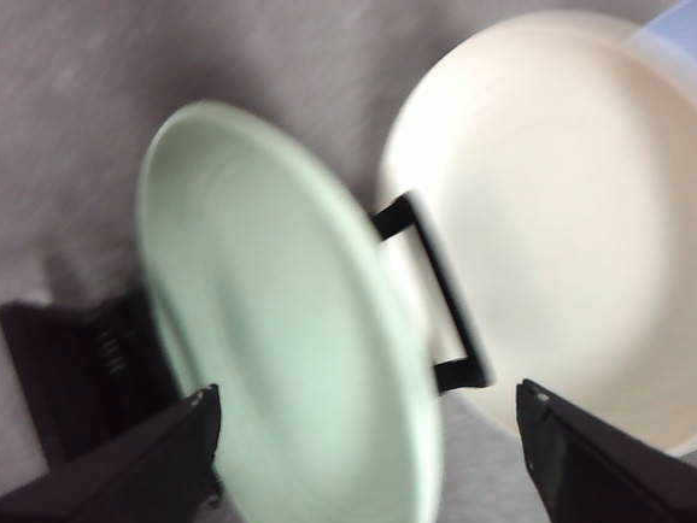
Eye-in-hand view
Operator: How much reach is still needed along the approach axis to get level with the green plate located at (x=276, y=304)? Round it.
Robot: Roughly 4 inches.
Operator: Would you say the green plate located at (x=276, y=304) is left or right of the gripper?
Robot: For the green plate located at (x=276, y=304), it's left.
